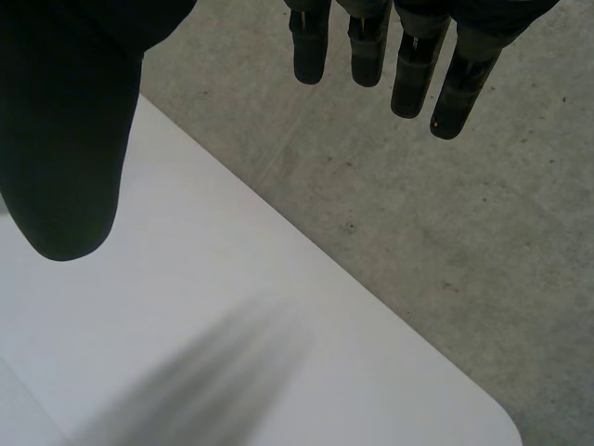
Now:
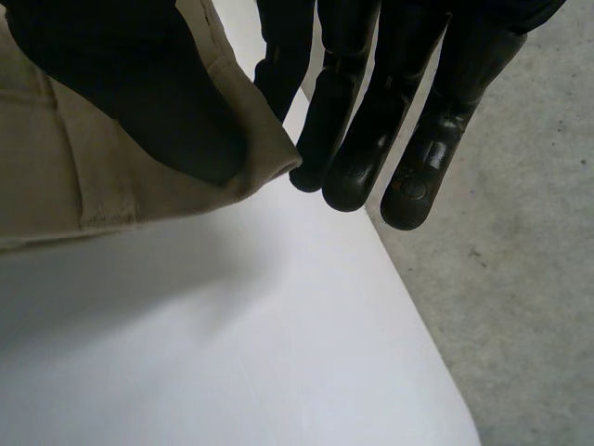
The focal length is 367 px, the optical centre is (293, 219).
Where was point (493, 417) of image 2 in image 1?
[519, 402]
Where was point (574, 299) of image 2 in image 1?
[527, 292]
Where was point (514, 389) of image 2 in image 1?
[522, 374]
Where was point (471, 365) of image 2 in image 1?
[484, 367]
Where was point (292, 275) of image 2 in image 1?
[320, 357]
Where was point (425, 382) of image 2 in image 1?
[449, 394]
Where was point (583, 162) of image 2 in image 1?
[484, 199]
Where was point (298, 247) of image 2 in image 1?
[317, 335]
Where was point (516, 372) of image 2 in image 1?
[517, 360]
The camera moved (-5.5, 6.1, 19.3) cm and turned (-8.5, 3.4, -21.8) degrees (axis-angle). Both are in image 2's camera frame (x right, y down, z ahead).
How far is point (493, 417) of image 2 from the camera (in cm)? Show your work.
Match in image 1: (519, 402)
Lens distortion: small
Corrected for the turn = (519, 402) rotated by (8.5, -3.4, 21.8) degrees = (411, 394)
Shift in x = 411 - 493 = -82 px
Pixels from centre = 411 - 293 = 118 px
Depth = (focal length * move right - pixels from centre * move ahead) / shift = (367 * (-5.5) - 118 * 19.3) / (-82) = (-2018.5 - 2277.4) / (-82) = -4295.9 / (-82) = 52.4 cm
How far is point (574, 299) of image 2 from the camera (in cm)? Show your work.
Match in image 1: (527, 292)
Lens distortion: small
Corrected for the turn = (527, 292) rotated by (8.5, -3.4, 21.8) degrees = (460, 308)
Shift in x = 460 - 574 = -114 px
Pixels from centre = 460 - 293 = 167 px
Depth = (focal length * move right - pixels from centre * move ahead) / shift = (367 * (-5.5) - 167 * 19.3) / (-114) = (-2018.5 - 3223.1) / (-114) = -5241.6 / (-114) = 46.0 cm
